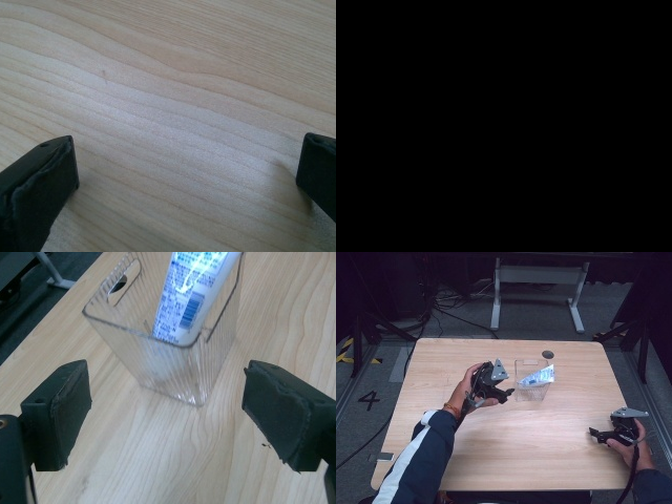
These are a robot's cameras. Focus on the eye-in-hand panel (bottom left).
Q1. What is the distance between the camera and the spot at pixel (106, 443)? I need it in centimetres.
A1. 23.3 centimetres

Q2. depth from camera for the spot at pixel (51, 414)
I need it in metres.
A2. 0.067 metres

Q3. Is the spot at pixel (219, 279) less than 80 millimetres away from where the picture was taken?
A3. no

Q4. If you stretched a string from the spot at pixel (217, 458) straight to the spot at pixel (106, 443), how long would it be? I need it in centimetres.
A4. 11.2 centimetres

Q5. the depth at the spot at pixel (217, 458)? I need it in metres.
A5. 0.204 metres

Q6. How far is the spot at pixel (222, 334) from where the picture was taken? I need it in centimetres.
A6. 20.3 centimetres

